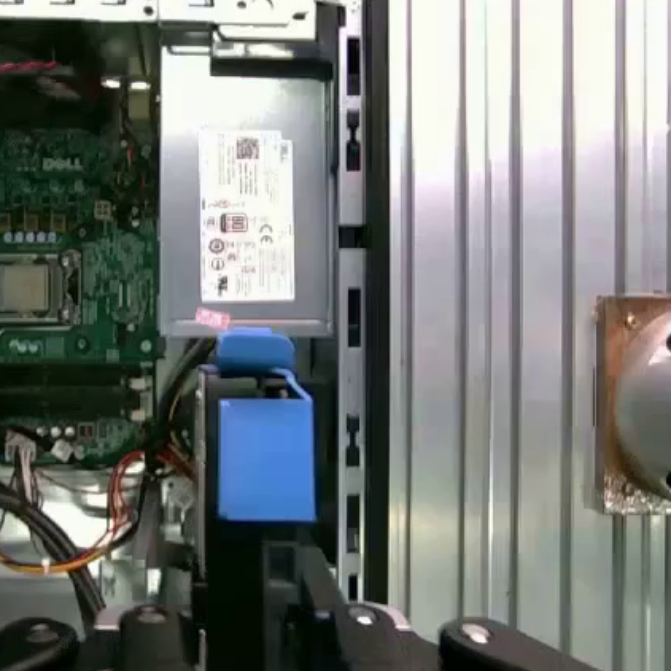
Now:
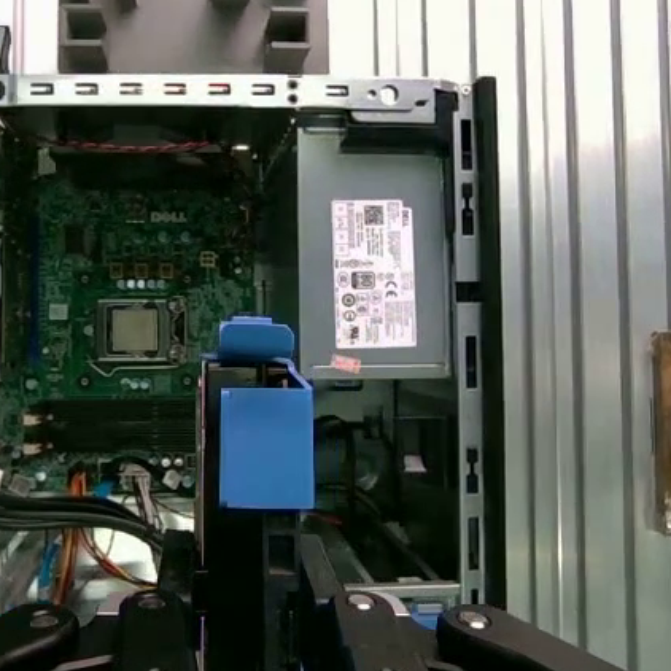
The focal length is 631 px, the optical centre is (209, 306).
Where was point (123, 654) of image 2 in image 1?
on the gripper
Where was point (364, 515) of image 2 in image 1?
hidden
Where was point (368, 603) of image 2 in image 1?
on the gripper
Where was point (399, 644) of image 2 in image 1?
on the gripper
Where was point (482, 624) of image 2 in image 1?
on the gripper
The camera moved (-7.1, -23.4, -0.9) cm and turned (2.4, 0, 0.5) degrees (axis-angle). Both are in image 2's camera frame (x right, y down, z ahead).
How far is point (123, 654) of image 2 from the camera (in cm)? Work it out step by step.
Same point in image 1: it moves with the camera, so can't triangulate
Estimated depth ~ 9.2 cm
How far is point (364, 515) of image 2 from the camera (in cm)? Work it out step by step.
Same point in image 1: hidden, so can't triangulate
Estimated depth ~ 44.2 cm
